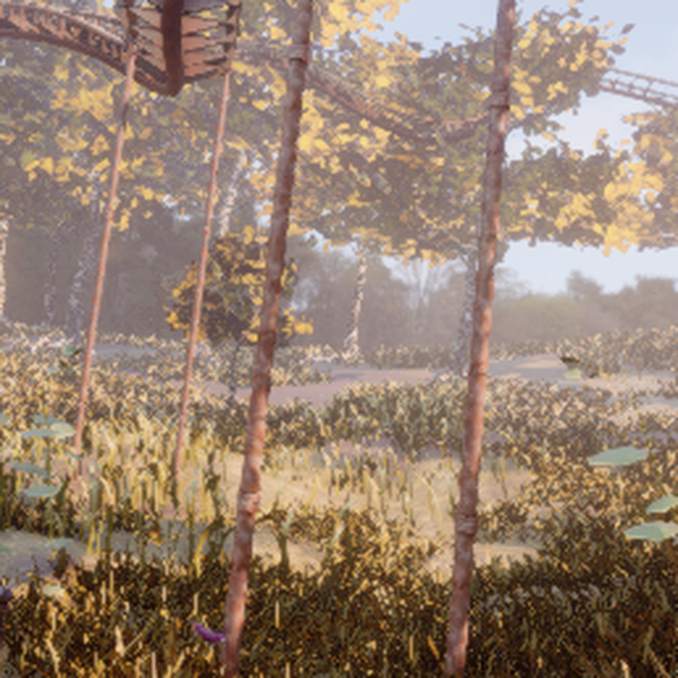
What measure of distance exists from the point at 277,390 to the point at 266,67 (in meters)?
20.6

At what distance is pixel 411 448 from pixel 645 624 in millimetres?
17126

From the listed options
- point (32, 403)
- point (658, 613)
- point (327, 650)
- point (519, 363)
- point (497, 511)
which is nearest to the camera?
point (658, 613)

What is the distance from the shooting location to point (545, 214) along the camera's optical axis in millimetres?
45698

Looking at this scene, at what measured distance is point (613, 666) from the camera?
733cm

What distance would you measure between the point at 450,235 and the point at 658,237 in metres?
17.5

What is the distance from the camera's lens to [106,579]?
9592 millimetres

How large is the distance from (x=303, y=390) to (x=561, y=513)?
87.5 ft

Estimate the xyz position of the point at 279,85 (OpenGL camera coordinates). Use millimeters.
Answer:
(-3831, 15727, -50684)

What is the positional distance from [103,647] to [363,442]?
16.6 m

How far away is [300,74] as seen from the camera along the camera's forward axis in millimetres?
7512

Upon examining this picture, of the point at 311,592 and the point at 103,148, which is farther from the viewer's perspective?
the point at 103,148

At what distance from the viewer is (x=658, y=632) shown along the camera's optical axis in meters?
7.93

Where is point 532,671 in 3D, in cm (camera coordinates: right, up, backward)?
(150, -274, -792)

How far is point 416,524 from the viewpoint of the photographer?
763 inches

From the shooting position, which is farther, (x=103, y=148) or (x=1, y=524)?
(x=103, y=148)

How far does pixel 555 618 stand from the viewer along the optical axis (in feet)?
31.0

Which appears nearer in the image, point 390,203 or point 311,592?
point 311,592

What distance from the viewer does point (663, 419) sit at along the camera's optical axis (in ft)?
103

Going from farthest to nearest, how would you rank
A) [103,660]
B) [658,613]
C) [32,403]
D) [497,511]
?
1. [32,403]
2. [497,511]
3. [658,613]
4. [103,660]

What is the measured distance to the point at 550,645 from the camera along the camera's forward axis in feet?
28.2

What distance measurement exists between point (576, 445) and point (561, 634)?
15647 millimetres

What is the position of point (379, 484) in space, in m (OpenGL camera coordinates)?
(0.76, -3.44, -21.69)
